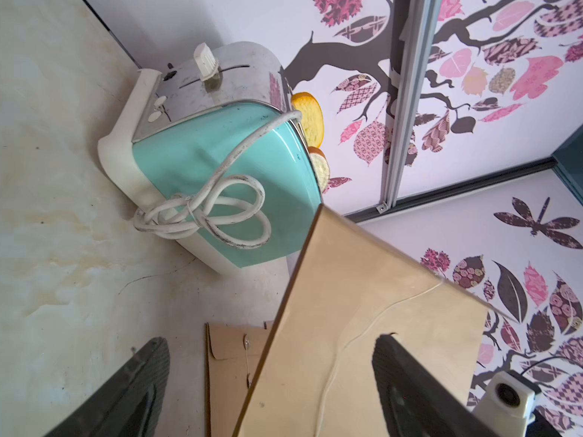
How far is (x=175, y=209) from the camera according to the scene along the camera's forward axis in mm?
222

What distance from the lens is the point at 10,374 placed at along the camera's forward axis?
0.130 meters

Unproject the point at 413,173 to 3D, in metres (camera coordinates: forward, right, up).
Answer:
(0.820, 0.375, 0.133)

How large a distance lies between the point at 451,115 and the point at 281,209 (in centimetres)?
54.9

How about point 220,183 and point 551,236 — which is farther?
point 551,236

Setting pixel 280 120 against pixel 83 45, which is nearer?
pixel 280 120

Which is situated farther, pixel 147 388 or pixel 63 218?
pixel 63 218

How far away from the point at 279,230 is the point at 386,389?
0.851 ft

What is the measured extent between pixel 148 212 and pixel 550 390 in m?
1.015

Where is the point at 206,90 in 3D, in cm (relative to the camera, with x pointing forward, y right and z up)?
(23.9, -8.5, 12.0)

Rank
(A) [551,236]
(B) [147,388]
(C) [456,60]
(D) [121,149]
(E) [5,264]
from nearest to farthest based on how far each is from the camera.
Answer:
(B) [147,388], (E) [5,264], (D) [121,149], (C) [456,60], (A) [551,236]

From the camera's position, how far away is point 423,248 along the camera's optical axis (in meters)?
0.910

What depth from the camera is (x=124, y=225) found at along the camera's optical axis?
231 mm

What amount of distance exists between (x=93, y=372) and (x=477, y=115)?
83.0cm

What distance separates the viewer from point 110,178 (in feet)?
0.721

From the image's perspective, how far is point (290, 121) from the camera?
0.719ft

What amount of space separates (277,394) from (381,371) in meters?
0.125

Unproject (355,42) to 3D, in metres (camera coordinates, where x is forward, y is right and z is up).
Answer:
(0.420, 0.104, 0.274)

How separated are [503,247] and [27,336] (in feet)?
3.565

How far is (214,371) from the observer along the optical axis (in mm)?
322

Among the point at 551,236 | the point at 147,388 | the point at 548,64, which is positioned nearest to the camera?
the point at 147,388

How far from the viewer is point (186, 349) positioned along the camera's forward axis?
0.281 meters

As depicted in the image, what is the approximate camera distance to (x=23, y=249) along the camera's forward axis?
148 millimetres
